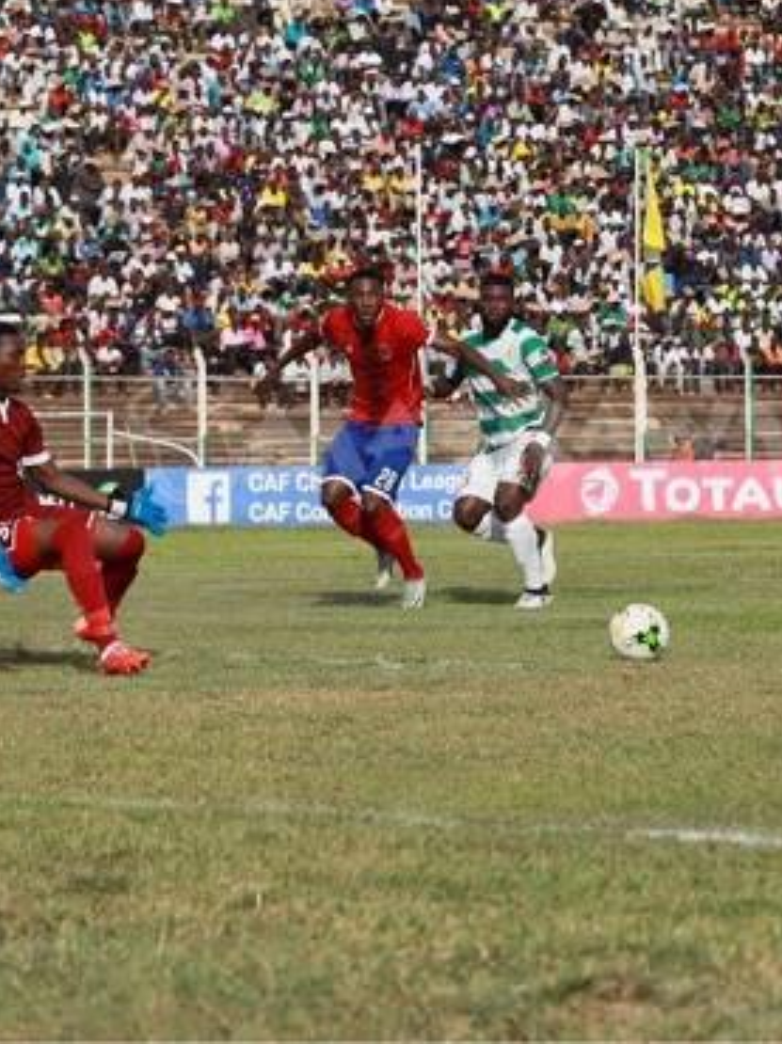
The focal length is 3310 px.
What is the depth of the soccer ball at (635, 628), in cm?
1732.8
